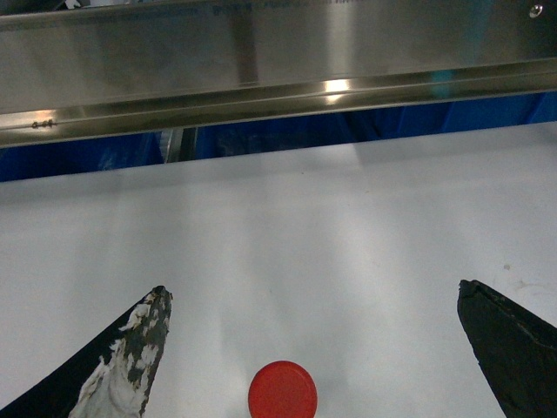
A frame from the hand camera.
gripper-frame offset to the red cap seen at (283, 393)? left: 1.0 centimetres, then down: 10.7 centimetres, then forward: 3.9 centimetres
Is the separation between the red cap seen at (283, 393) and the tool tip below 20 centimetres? yes
